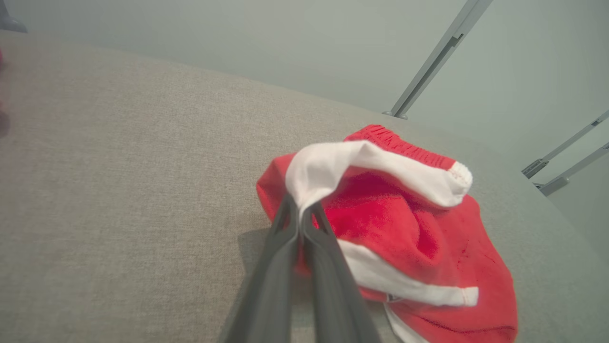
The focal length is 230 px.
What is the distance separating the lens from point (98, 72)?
213 mm

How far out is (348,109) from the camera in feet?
1.160

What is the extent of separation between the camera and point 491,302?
0.536 ft

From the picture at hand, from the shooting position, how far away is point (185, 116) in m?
0.210

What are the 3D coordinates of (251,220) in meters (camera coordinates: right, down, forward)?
(-0.037, 0.027, 0.164)

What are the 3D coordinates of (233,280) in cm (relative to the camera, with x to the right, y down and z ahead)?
(-4.1, 5.7, 13.6)

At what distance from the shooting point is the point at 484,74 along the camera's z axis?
2.272ft

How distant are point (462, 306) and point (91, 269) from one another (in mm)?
215

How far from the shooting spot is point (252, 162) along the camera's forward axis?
0.657 feet

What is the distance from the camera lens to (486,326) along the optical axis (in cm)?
14.9

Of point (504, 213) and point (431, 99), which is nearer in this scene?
point (504, 213)

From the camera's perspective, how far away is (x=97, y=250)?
12.0 cm

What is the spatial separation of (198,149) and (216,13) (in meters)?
0.448

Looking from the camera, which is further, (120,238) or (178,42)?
(178,42)

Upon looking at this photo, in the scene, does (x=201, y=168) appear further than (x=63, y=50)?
No

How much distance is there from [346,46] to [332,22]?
0.069 meters

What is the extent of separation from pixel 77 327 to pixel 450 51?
0.844m
